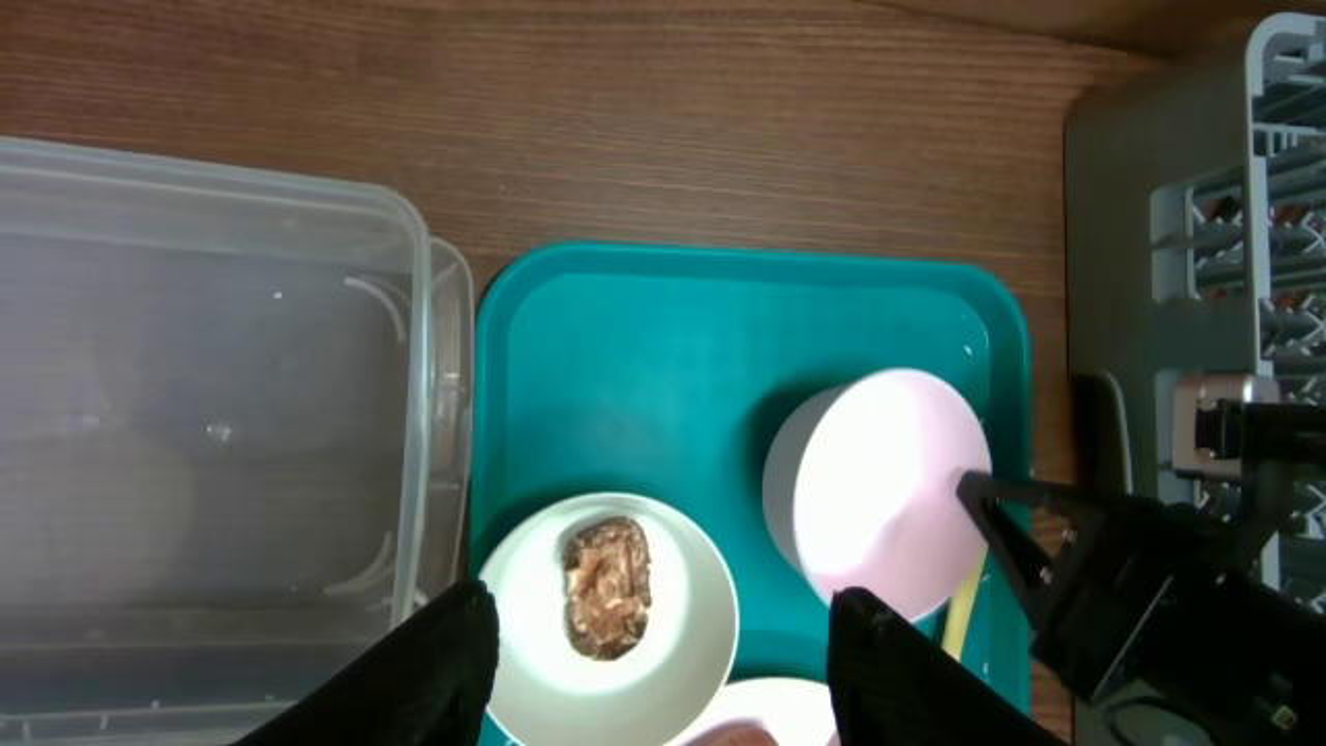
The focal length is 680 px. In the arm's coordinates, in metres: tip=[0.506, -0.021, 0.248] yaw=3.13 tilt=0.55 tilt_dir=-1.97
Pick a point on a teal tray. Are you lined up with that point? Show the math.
Teal tray: pixel (659, 345)
Going straight down, the gripper lands at: (550, 464)
Offset right in the image ≈ 0.054 m
Offset up in the image ≈ 0.062 m
Image right, in the arm's axes = (cos(yaw), sin(yaw)) = (cos(3.13), sin(3.13)) = (-1.000, 0.012)
Image up, in the arm's axes = (-sin(yaw), cos(yaw)) = (-0.012, -1.000)
Move = offset right × image right + offset up × image up = 0.054 × (-1.000, 0.012) + 0.062 × (-0.012, -1.000) = (-0.055, -0.061) m
Target = tip + move = (0.506, -0.021) + (-0.055, -0.061) = (0.451, -0.082) m
Length of the move = √((-0.055)² + (-0.061)²) = 0.082 m
Lined up (within 0.02 m)? 0.082 ≥ 0.02, so no
